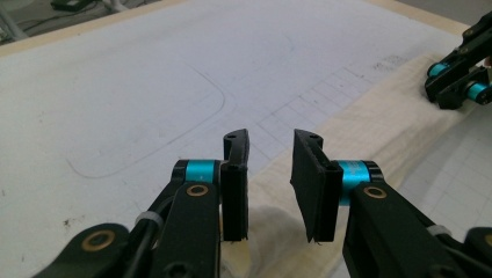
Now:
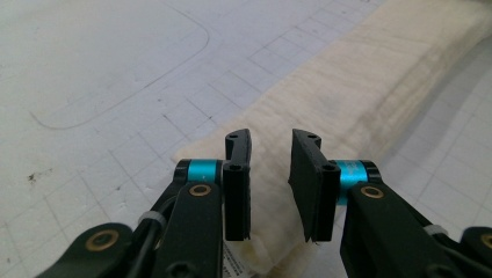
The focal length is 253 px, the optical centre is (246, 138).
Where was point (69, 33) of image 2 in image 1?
[102, 85]
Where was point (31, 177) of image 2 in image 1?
[66, 222]
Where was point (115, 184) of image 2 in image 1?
hidden
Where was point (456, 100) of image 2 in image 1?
[431, 177]
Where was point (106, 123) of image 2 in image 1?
[132, 175]
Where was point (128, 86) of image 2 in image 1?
[153, 141]
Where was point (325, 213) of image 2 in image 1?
on the gripper
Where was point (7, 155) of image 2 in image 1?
[46, 200]
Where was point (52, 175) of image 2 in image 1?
[84, 222]
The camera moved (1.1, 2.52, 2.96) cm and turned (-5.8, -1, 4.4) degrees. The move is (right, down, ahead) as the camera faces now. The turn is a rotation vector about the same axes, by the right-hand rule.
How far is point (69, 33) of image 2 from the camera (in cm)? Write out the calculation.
Match in image 1: (102, 85)
Lens distortion: small
Corrected for the turn = (102, 85) rotated by (5.8, 1, -4.4) degrees = (100, 70)
Shift in y = 70 - 33 = 37 px
Pixels from centre = 70 - 138 = -68 px
Depth = (focal length * move down - pixels from centre * move ahead) / shift = (253 * 2.52 - (-68) * 2.96) / 37 = (637.56 - (-201.28)) / 37 = 838.84 / 37 = 22.7 cm
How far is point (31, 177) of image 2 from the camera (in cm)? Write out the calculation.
Match in image 1: (66, 222)
Lens distortion: small
Corrected for the turn = (66, 222) rotated by (5.8, 1, -4.4) degrees = (84, 206)
Shift in x = 84 - 31 = 53 px
Pixels from centre = 84 - 246 = -162 px
Depth = (focal length * move right - pixels from centre * move ahead) / shift = (253 * 1.1 - (-162) * 2.96) / 53 = (278.3 - (-479.52)) / 53 = 757.82 / 53 = 14.3 cm
